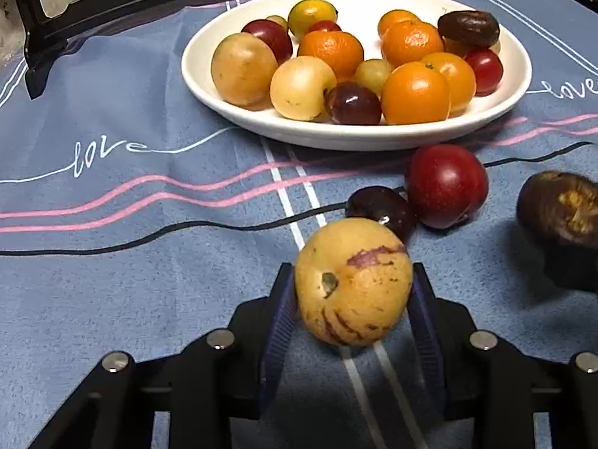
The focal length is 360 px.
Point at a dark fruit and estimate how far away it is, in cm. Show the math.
Pixel: (378, 203)
Endpoints: (351, 194), (415, 224)
Apparent size = √((415 - 351)² + (224 - 194)²) = 71 px
Physical size ≈ 3.1 cm
Distance = focal length × physical size / apparent size = 360 × 3.1 / 71 = 15.7 cm
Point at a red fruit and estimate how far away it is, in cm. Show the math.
Pixel: (446, 182)
Endpoints: (406, 193), (487, 177)
Apparent size = √((487 - 406)² + (193 - 177)²) = 83 px
Physical size ≈ 3.8 cm
Distance = focal length × physical size / apparent size = 360 × 3.8 / 83 = 16.5 cm
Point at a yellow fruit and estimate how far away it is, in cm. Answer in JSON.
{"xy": [355, 266], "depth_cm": 10.3}
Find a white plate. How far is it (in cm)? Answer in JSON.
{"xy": [361, 4], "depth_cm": 32.9}
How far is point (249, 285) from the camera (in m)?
0.144
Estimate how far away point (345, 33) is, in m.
0.227
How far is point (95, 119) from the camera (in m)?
0.221
